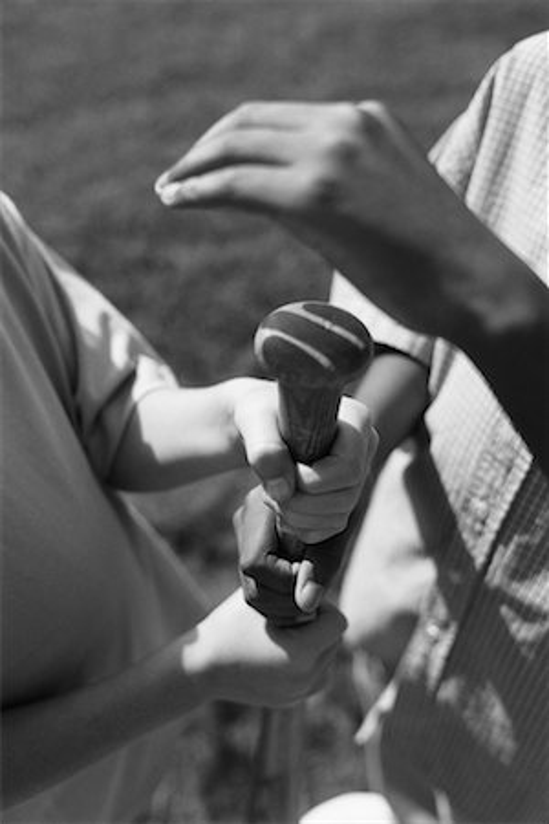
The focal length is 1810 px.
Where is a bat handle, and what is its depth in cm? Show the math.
Location: (312, 374)
Opposite edges: (293, 557), (317, 303)
Size in the image = sqrt((317 - 293)^2 + (557 - 303)^2) = 255 px
Physical size: about 13.0 cm
Distance from the camera = focal length * physical size / size in the image = 1810 * 13.0 / 255 = 92.3 cm
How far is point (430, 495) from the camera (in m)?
1.267
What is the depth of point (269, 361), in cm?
91.8
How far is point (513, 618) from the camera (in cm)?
120.7
